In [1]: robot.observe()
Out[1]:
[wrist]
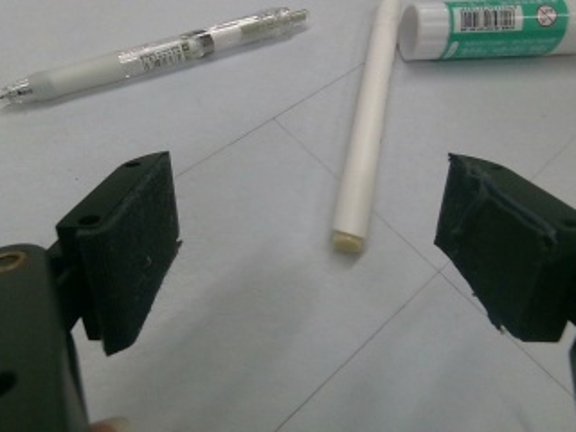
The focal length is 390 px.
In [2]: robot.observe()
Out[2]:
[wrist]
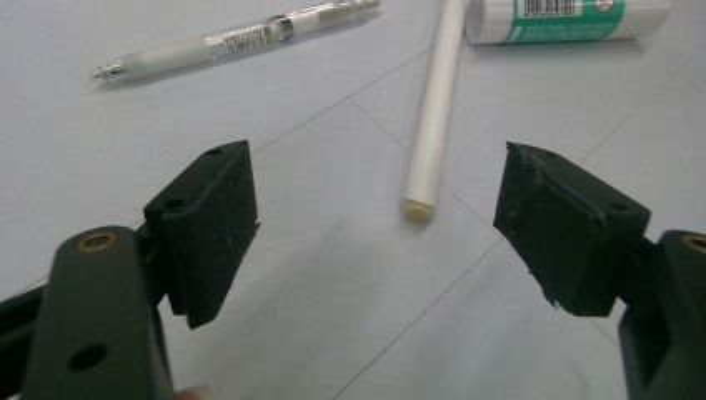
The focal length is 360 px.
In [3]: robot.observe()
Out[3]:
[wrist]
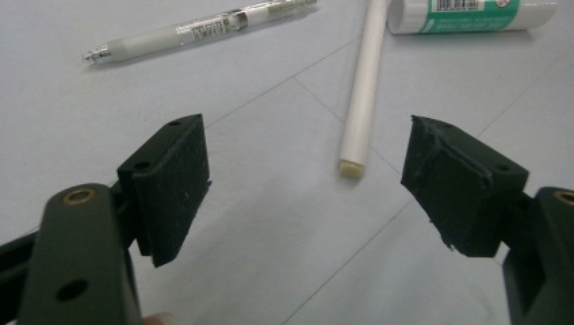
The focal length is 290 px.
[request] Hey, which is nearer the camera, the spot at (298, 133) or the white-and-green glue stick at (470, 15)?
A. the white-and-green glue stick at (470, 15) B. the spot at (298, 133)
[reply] B
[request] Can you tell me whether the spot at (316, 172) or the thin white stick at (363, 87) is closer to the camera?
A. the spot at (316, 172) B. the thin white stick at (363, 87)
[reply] A
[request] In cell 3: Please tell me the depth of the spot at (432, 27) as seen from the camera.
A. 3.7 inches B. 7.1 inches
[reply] B
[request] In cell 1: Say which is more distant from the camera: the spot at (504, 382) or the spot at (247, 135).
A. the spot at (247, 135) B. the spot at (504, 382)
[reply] A
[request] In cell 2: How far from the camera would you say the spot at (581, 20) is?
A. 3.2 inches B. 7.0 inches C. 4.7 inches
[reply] B
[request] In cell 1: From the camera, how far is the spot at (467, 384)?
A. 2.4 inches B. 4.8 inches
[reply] B
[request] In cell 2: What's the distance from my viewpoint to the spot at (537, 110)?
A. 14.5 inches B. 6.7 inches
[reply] B
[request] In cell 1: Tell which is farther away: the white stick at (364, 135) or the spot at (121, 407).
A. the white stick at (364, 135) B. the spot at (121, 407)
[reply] A
